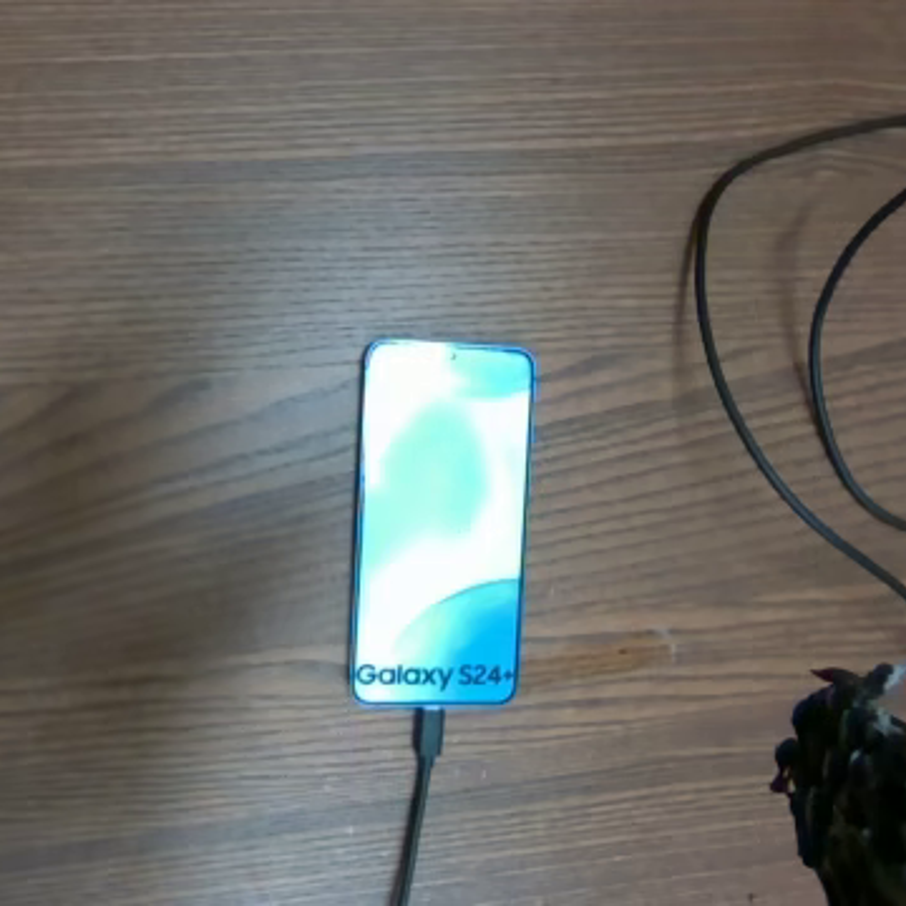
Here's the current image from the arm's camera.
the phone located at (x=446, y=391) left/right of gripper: Right.
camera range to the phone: 35 cm.
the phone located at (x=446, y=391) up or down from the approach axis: Down.
